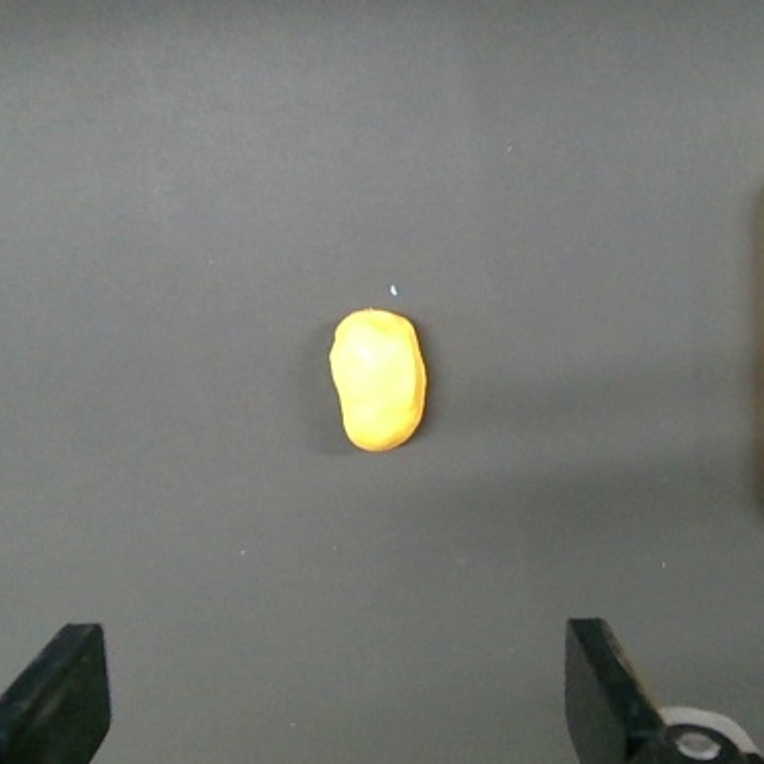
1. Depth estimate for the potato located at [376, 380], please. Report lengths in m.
0.496 meters, roughly.
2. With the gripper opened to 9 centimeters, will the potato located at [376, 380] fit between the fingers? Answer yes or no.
yes
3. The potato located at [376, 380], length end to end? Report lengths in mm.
Approximately 92 millimeters.
